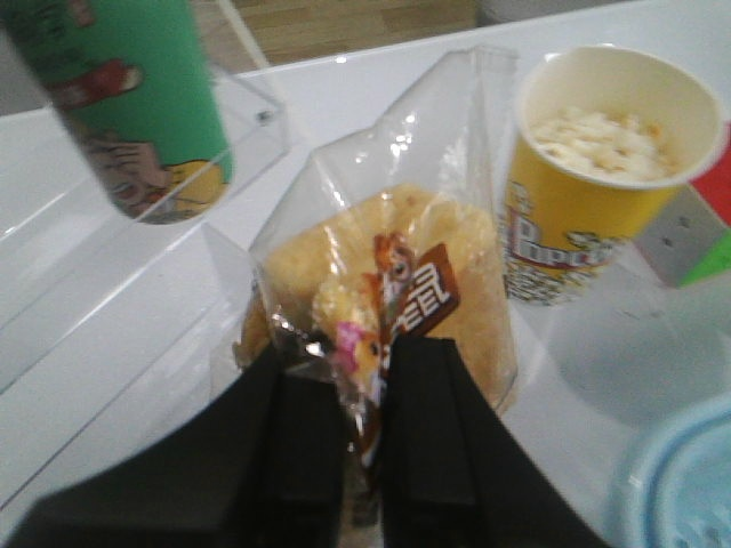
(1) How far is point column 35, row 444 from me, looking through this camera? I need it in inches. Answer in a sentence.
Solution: Point column 35, row 444 appears at a camera distance of 16.2 in.
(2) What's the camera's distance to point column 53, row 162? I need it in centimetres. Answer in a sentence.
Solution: From the viewpoint of this photo, point column 53, row 162 is 57.0 cm away.
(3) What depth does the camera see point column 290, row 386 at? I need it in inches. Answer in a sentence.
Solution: Measured from the camera, point column 290, row 386 is 3.9 in away.
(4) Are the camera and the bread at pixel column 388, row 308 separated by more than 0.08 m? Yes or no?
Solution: Yes.
